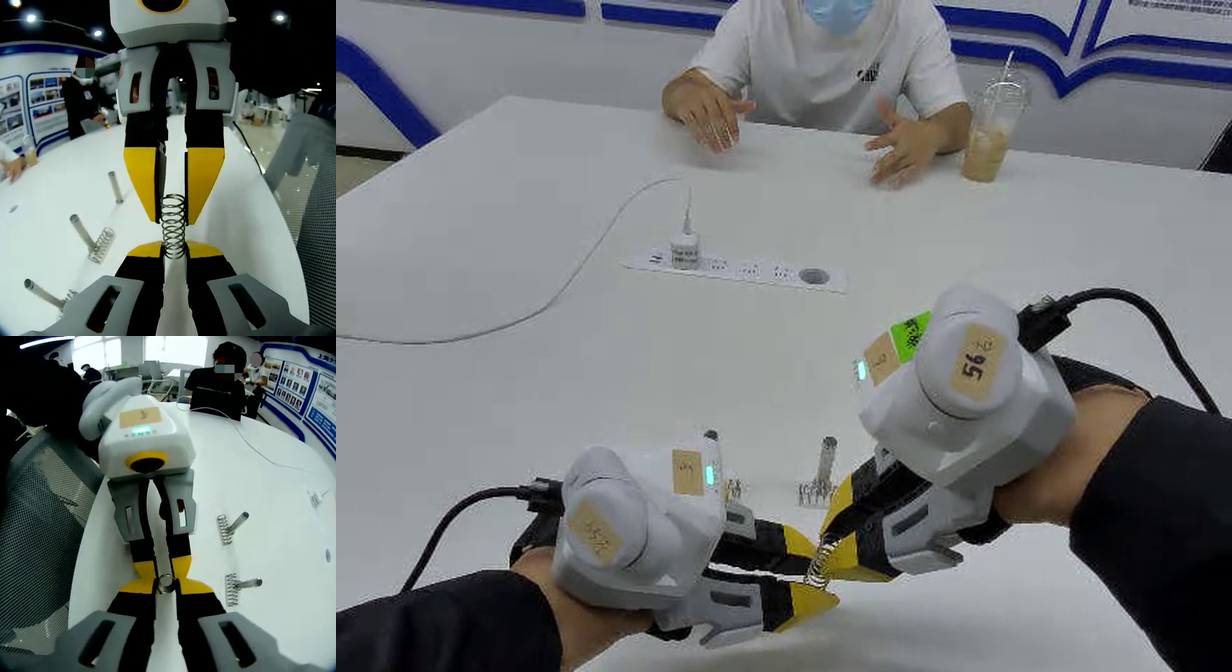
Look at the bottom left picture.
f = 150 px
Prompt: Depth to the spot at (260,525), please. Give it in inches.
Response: Roughly 9.6in

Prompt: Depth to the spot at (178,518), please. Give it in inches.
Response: Roughly 5.4in

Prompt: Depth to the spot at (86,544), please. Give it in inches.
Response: Roughly 8.3in

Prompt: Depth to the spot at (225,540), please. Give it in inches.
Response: Roughly 8.9in

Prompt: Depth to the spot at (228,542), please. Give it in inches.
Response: Roughly 8.8in

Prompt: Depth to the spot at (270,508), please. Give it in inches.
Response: Roughly 10.6in

